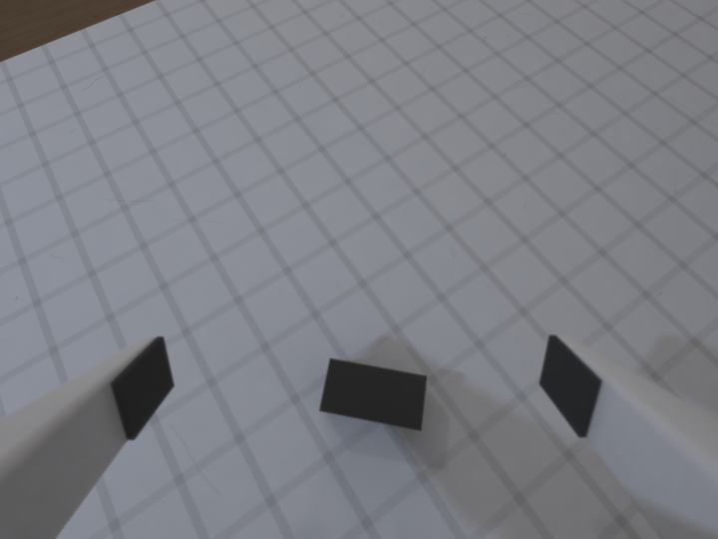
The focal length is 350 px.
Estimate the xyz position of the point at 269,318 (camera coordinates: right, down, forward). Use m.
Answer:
(-0.043, 0.024, 0.172)

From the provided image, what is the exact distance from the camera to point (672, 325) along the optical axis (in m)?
0.168

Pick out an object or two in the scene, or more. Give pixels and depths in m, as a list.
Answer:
- block [374, 394]: 0.140 m

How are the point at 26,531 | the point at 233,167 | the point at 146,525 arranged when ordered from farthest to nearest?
1. the point at 233,167
2. the point at 146,525
3. the point at 26,531

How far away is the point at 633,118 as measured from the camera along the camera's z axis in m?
0.215

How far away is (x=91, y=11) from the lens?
1.325 meters

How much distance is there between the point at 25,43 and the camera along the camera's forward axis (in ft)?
4.146

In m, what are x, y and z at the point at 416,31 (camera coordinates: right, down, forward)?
(0.040, -0.166, 0.247)

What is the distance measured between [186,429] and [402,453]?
3.69 inches

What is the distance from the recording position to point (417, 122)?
21.6 centimetres

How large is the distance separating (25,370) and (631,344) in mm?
282

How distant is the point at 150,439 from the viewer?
153 mm

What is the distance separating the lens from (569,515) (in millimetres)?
141

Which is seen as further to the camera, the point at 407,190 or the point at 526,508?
the point at 407,190

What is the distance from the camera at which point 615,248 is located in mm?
183

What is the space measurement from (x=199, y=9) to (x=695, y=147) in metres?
0.339

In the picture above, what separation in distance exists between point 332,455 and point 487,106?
0.214m

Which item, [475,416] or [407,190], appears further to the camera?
[407,190]
